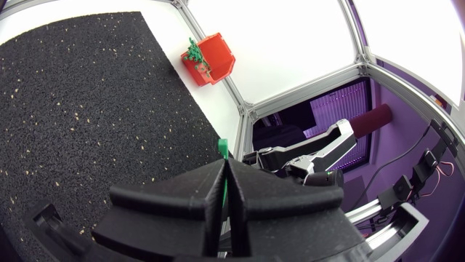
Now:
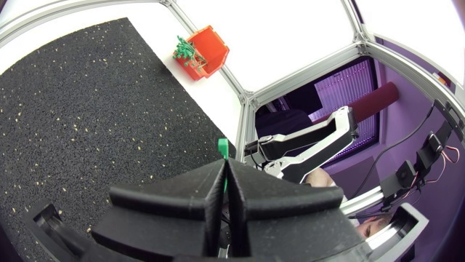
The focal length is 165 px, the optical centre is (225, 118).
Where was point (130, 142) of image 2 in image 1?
[133, 140]
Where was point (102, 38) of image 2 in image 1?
[114, 28]
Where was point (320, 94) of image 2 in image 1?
[314, 112]
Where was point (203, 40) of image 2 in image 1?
[211, 46]
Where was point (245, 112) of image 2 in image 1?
[243, 123]
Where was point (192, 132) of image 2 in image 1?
[195, 138]
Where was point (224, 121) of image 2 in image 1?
[224, 131]
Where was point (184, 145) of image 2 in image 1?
[186, 149]
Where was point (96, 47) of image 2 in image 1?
[107, 36]
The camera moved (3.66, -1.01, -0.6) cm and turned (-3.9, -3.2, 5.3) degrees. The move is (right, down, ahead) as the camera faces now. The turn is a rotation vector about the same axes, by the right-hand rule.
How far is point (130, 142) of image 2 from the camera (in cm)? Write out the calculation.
Same point in image 1: (133, 140)
Lens distortion: too large to triangulate
Depth by eye: about 26.9 cm
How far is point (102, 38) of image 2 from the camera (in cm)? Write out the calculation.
Same point in image 1: (114, 28)
Lens distortion: too large to triangulate
Depth by eye: about 27.4 cm
